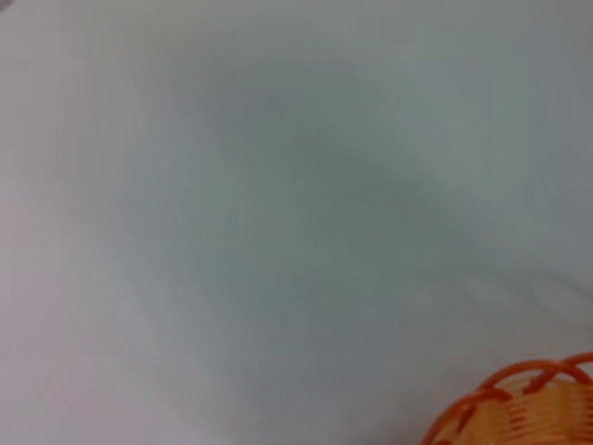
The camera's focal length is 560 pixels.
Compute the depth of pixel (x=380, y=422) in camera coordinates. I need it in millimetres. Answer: 205mm
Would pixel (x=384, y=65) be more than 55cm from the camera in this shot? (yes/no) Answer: No
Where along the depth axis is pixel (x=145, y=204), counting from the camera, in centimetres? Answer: 24.0cm
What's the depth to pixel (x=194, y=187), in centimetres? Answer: 24.4cm
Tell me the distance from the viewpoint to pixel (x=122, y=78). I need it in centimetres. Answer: 26.7cm
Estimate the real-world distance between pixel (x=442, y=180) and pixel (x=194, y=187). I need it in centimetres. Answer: 10.9cm
